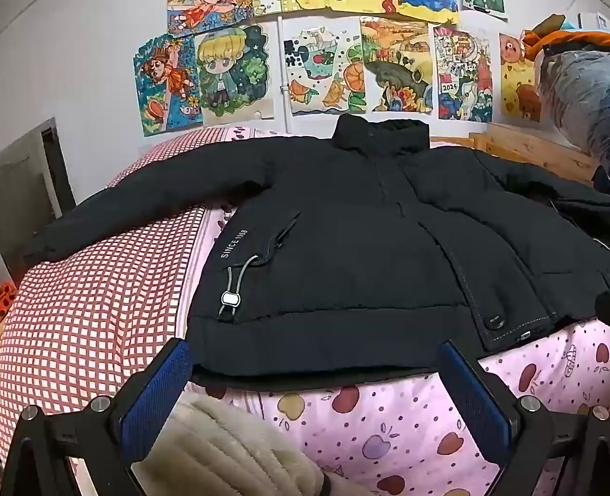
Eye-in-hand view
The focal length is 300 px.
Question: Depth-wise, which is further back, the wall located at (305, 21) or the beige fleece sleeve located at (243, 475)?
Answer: wall

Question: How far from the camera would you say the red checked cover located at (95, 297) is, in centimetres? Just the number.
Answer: 21.6

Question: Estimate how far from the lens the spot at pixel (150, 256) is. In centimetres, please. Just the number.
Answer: 28.2

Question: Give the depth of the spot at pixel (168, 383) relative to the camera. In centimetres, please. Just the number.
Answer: 8.6

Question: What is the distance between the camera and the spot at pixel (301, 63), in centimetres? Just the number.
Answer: 86.1

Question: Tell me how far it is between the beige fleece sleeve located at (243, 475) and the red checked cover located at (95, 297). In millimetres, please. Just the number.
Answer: 210

